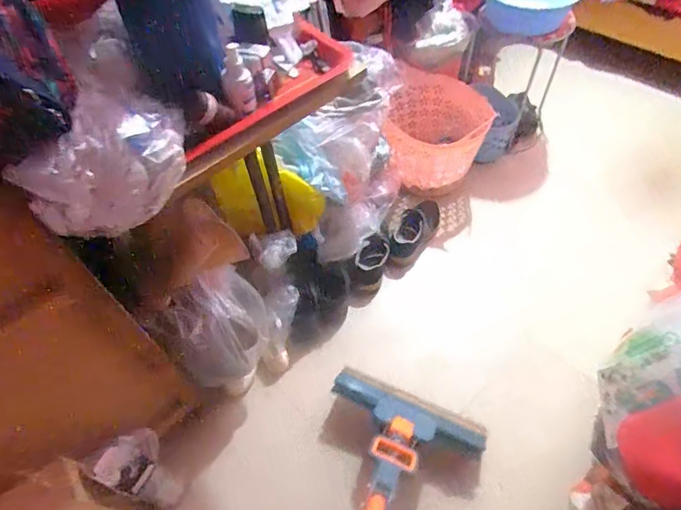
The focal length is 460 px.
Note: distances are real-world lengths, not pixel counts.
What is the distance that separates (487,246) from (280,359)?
0.790 metres

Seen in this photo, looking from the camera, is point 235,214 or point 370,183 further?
point 370,183

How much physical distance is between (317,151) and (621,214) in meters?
1.246

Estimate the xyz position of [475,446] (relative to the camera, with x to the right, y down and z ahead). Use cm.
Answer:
(31.3, 44.4, 106.8)

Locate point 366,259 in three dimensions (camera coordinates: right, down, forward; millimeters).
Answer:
(80, 15, 1395)

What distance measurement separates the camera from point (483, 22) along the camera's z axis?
168.9cm

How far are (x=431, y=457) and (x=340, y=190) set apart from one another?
0.713m

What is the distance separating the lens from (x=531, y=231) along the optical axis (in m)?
1.571

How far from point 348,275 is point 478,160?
0.723 m

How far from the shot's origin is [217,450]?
114.4 centimetres

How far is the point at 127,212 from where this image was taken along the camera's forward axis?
0.616 metres

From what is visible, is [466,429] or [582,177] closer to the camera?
[466,429]

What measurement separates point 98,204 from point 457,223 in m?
1.213

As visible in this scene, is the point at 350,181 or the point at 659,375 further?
the point at 350,181

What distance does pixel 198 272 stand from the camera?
971 millimetres

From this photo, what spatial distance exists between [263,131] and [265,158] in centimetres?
34.4

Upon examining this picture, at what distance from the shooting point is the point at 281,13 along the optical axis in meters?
0.802

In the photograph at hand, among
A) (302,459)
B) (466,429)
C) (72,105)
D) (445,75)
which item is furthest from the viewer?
(445,75)

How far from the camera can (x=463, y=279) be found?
1.566m

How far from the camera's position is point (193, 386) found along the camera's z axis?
1082 millimetres

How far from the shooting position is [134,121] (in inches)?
21.74

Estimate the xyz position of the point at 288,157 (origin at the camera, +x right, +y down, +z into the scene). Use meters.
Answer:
(-0.136, -0.255, 1.208)

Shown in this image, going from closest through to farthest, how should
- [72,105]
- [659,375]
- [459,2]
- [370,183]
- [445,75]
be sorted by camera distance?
1. [72,105]
2. [659,375]
3. [370,183]
4. [445,75]
5. [459,2]
